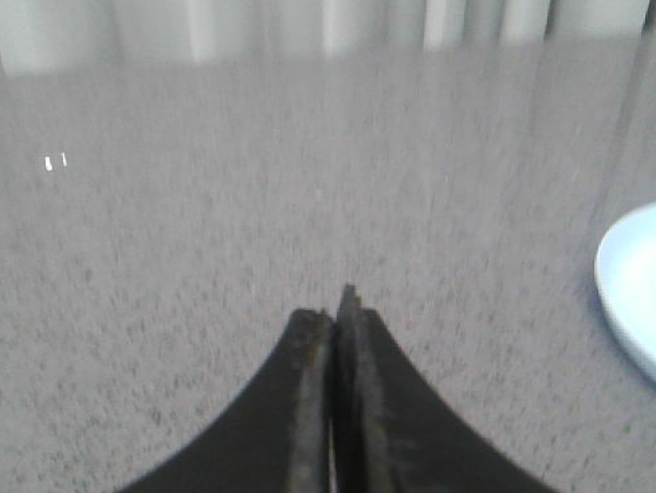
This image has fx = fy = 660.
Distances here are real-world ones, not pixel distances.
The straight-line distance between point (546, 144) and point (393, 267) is 205 millimeters.
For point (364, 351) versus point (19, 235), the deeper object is point (19, 235).
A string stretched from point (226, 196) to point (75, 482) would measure 225 millimeters.
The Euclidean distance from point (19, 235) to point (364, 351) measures 386 millimeters.
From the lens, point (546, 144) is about 518 millimeters away.
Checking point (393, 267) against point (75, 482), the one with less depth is point (75, 482).
